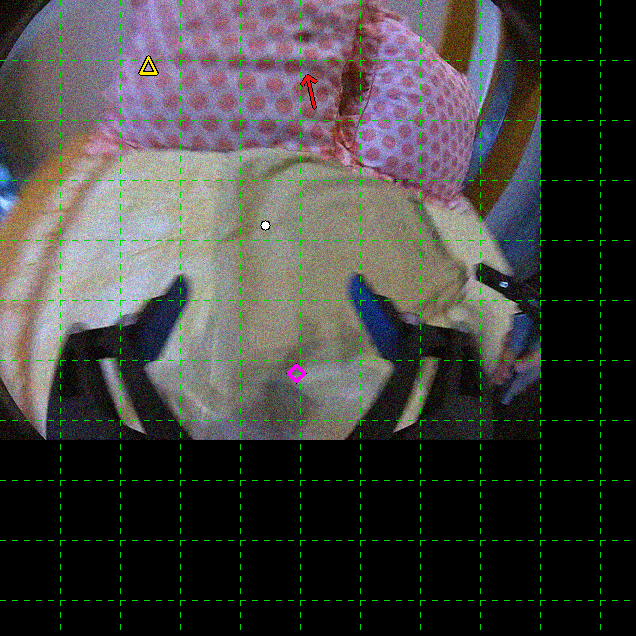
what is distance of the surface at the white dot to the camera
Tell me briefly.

Approximately 0.204 m.

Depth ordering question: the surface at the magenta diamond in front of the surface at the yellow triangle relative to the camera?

Yes.

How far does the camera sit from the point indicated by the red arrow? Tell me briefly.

Roughly 0.276 m from the viewpoint.

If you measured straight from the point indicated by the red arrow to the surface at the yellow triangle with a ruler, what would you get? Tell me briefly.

It's about 0.263 m.

